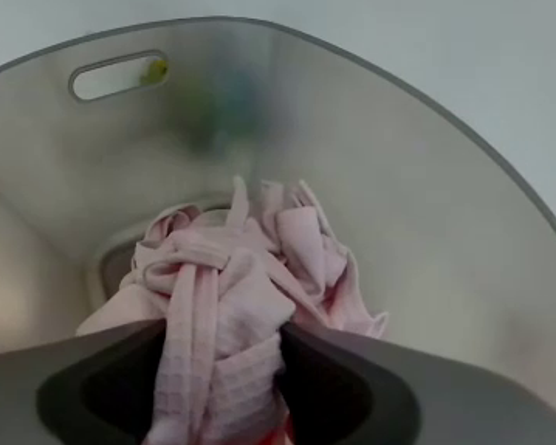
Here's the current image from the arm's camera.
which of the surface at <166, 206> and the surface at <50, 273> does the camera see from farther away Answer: The surface at <166, 206>
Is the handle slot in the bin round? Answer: No, it's elongated with rounded ends.
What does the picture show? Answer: A gripper's dark fingers hold a bunched-up pink cloth over a pale, translucent bin with a slot handle.
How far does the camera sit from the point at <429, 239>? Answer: 14.9 centimetres
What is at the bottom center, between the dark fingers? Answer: A crumpled pink cloth
